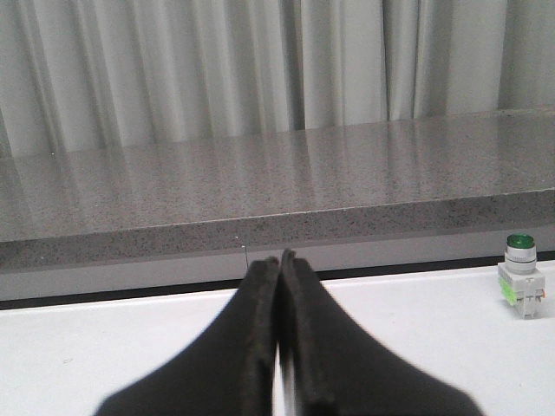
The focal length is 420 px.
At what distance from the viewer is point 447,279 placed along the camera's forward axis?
51.6 cm

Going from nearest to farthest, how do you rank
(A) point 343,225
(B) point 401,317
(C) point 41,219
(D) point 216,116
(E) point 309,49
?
(B) point 401,317, (A) point 343,225, (C) point 41,219, (E) point 309,49, (D) point 216,116

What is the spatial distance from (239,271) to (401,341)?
221 millimetres

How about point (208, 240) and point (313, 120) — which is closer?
point (208, 240)

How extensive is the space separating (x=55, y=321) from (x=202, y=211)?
0.217 m

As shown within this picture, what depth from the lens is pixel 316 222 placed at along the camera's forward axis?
518 millimetres

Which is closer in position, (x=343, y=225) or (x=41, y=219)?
(x=343, y=225)

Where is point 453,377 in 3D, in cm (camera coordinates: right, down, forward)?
(14.9, 16.1, 36.7)

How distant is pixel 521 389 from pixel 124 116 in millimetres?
1045

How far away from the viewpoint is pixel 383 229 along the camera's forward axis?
520 millimetres

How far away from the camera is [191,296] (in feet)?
1.781

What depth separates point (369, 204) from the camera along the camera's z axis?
1.700ft

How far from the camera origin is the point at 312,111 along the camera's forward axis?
111.7 centimetres

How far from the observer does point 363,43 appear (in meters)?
1.058

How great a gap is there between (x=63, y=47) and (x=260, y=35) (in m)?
0.492

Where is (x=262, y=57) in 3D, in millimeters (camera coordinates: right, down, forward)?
(-41, -336, 1093)

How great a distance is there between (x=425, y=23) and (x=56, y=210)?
2.956ft

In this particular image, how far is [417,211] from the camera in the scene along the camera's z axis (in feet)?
1.675

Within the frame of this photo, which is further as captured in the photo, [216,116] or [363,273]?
[216,116]

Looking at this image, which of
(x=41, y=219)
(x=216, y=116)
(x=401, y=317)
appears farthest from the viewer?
(x=216, y=116)

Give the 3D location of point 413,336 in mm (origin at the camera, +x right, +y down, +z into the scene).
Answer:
(133, 146, 423)

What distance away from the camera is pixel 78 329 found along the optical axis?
0.494 m

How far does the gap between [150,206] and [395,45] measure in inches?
30.19
